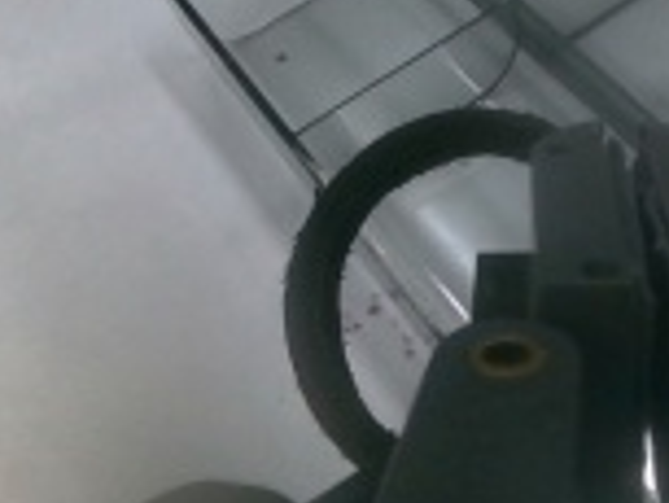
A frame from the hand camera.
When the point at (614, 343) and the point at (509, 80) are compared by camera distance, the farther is the point at (509, 80).
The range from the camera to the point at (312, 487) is 7 inches.
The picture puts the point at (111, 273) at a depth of 9 inches.
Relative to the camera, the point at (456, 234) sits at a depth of 8 inches.
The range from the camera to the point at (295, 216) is 9 inches.
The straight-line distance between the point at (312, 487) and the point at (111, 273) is 3 inches.
